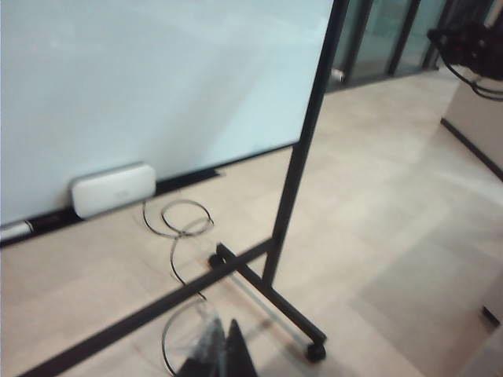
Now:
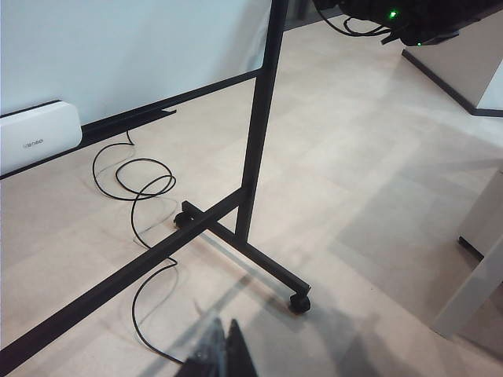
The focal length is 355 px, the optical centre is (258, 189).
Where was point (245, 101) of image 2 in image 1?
[283, 157]
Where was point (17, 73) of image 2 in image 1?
[117, 141]
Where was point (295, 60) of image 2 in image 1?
[334, 121]
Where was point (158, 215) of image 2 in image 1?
[194, 253]
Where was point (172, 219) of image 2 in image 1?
[206, 258]
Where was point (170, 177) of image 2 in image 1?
[208, 219]
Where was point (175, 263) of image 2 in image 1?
[204, 299]
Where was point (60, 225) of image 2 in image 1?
[110, 253]
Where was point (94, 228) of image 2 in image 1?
[138, 259]
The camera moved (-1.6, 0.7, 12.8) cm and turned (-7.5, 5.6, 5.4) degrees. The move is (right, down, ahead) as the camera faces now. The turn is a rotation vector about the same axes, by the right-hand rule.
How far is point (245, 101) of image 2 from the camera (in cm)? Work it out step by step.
Same point in image 1: (283, 157)
Lens distortion: small
Corrected for the turn = (283, 157) rotated by (7.5, -5.6, -5.4) degrees = (243, 109)
Parallax in y = 109 - 101 = 8 px, too small to triangulate
Depth by eye ~ 215.5 cm
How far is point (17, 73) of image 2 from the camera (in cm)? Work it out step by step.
Same point in image 1: (117, 141)
Lens distortion: small
Corrected for the turn = (117, 141) rotated by (7.5, -5.6, -5.4) degrees = (64, 106)
Parallax in x = 64 - 17 = 47 px
Pixels from centre = 64 - 258 = -194 px
Depth = (focal length * move right - pixels from centre * move ahead) / parallax = (355 * (-1.6) - (-194) * 12.8) / 47 = (-568 - (-2483.2)) / 47 = 1915.2 / 47 = 40.7 cm
